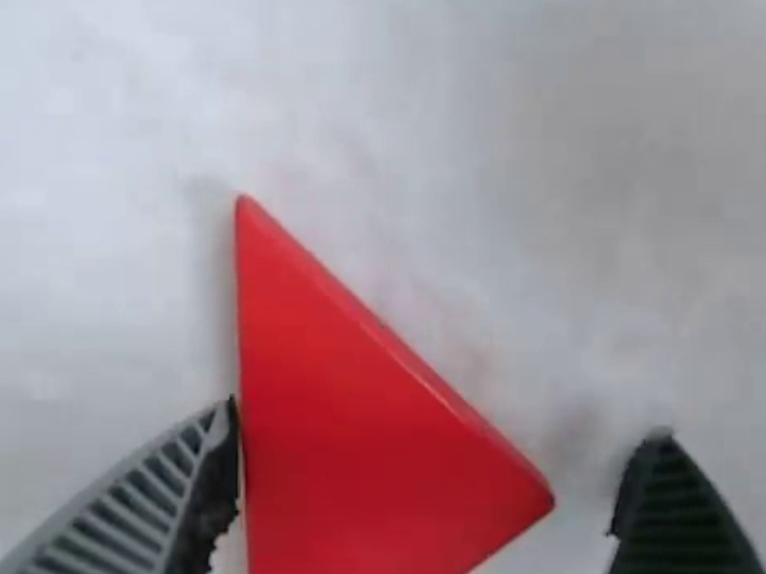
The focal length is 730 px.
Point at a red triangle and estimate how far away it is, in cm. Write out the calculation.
Position in the image: (384, 490)
Edges: (243, 442), (494, 432)
Size in the image = √((494 - 243)² + (442 - 432)²) = 251 px
Real size ≈ 4.0 cm
Depth = focal length × real size / size in the image = 730 × 4.0 / 251 = 11.6 cm
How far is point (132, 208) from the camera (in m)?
0.112
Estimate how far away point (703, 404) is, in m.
0.117
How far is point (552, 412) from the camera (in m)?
0.118
